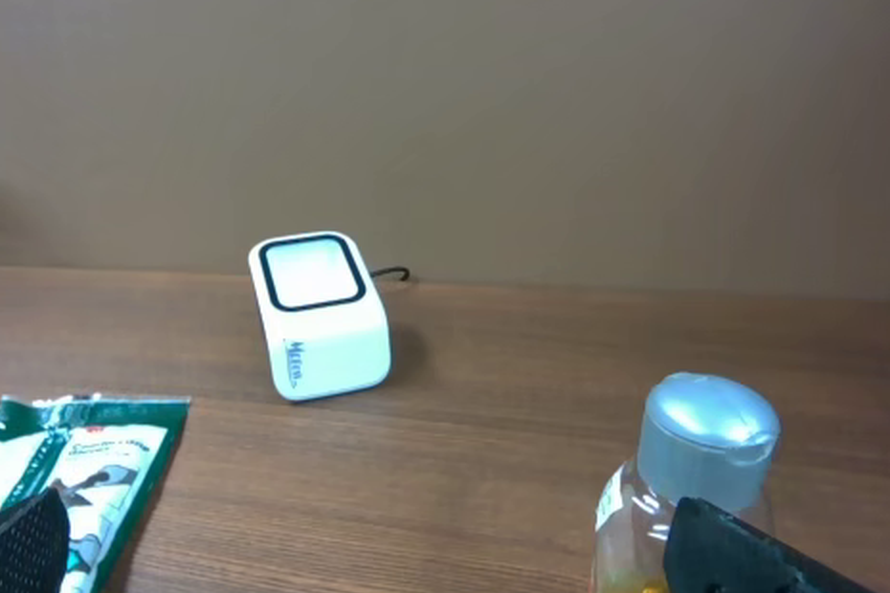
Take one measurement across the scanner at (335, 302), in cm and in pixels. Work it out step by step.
Physical size ≈ 13.3 cm
Opposite edges: (320, 231), (354, 391)
Apparent size = √((354 - 320)² + (391 - 231)²) = 164 px
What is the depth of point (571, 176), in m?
0.569
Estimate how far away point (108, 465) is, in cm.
36.9
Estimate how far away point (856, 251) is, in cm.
54.0
